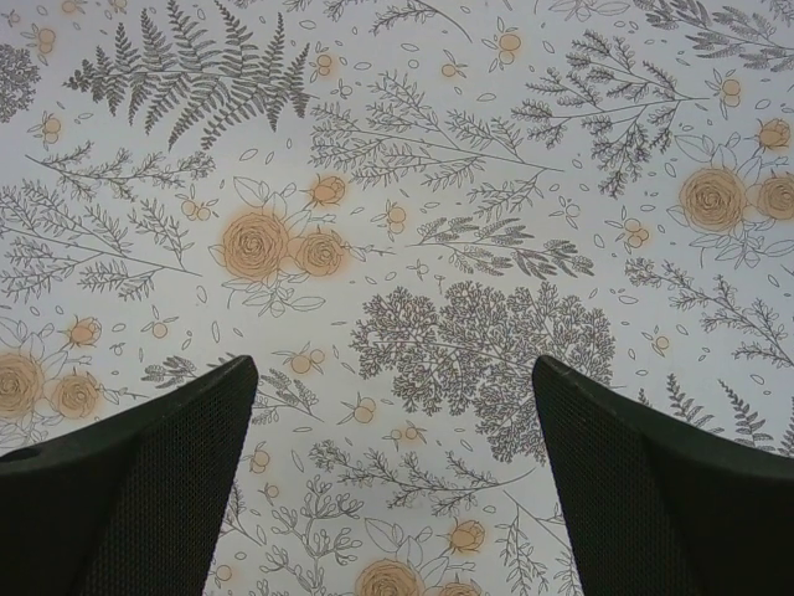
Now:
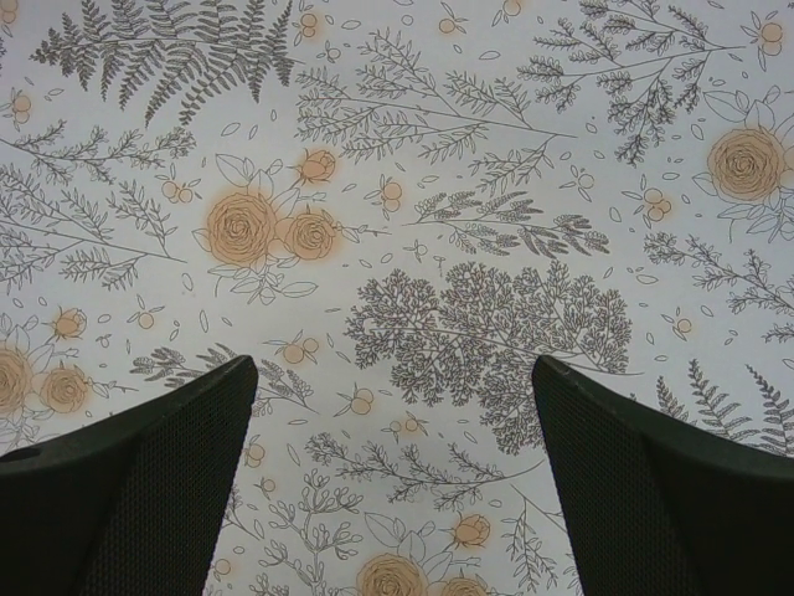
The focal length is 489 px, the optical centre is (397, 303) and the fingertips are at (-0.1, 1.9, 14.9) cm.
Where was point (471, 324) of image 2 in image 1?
[468, 338]
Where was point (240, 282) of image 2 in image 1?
[252, 295]
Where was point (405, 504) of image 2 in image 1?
[403, 510]
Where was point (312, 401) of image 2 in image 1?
[316, 410]
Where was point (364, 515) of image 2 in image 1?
[364, 521]
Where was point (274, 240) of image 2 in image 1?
[286, 257]
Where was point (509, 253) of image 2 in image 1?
[503, 274]
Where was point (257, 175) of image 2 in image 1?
[272, 197]
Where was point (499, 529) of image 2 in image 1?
[493, 534]
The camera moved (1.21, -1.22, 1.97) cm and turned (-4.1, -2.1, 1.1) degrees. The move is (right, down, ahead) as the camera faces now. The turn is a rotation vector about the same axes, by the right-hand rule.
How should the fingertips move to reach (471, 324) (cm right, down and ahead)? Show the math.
In image 1: (468, 338)
Lens distortion: small
With the camera's turn undone = (468, 338) rotated by (4.1, 2.1, -1.1) degrees = (487, 302)
Shift in y = 302 − 324 = -22 px
Pixels from centre = 302 − 303 = -1 px
Depth = (focal length × move down − pixels from centre × move ahead) ÷ shift = (489 × (-1.22) − (-1) × 1.97) ÷ (-22) = (-596.58 − (-1.97)) ÷ (-22) = -594.61 ÷ (-22) = 27.0 cm
Right of the camera = (x − centre x) × depth ÷ focal length = (471 − 397) × 27.0 ÷ 489 = 4.1 cm
Down from the camera = (y − centre y) × depth ÷ focal length = (324 − 303) × 27.0 ÷ 489 = 1.2 cm
From the fingertips = (right, down, depth) − fingertips = (4.1, 1.2, 27.0) − (-0.1, 1.9, 14.9) = (4.2, -0.7, 12.1) cm
Is that point where the fingertips would close? no
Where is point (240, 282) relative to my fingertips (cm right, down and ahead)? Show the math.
In image 1: (252, 295)
Lens distortion: small
With the camera's turn undone = (252, 295) rotated by (4.1, 2.1, -1.1) degrees = (270, 263)
Shift in x = 270 − 240 = 30 px
Pixels from centre = 270 − 397 = -127 px
Depth = (focal length × move right − pixels from centre × move ahead) ÷ shift = (489 × 1.21 − (-127) × 1.97) ÷ 30 = (591.69 − (-250.19)) ÷ 30 = 841.88 ÷ 30 = 28.1 cm
Right of the camera = (x − centre x) × depth ÷ focal length = (240 − 397) × 28.1 ÷ 489 = -9.0 cm
Down from the camera = (y − centre y) × depth ÷ focal length = (282 − 303) × 28.1 ÷ 489 = -1.2 cm
From the fingertips = (right, down, depth) − fingertips = (-9.0, -1.2, 28.1) − (-0.1, 1.9, 14.9) = (-8.9, -3.1, 13.2) cm
Is that point where the fingertips would close? no
